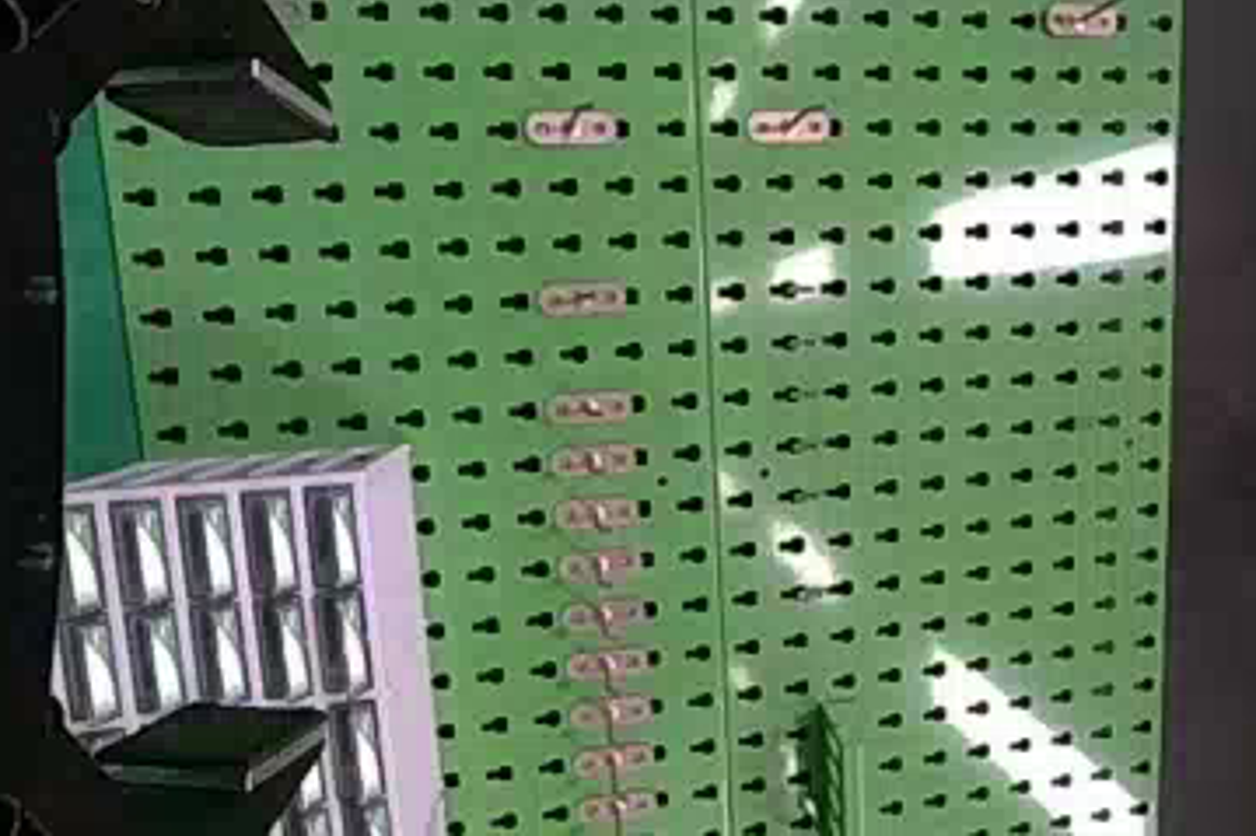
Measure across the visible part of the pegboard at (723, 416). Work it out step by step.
Real size ≈ 98.7 cm
Edge pixels: (141, 416), (1166, 416)
Apparent size = 1166 − 141 = 1025 px
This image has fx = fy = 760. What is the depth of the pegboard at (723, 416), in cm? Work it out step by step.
Depth = focal length × real size / apparent size = 760 × 98.7 / 1025 = 73.2 cm
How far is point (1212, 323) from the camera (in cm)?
86.4
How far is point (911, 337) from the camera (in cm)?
74.0
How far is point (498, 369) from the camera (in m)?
0.681
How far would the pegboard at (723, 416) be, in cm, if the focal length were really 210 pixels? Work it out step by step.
Depth = focal length × real size / apparent size = 210 × 98.7 / 1025 = 20.2 cm
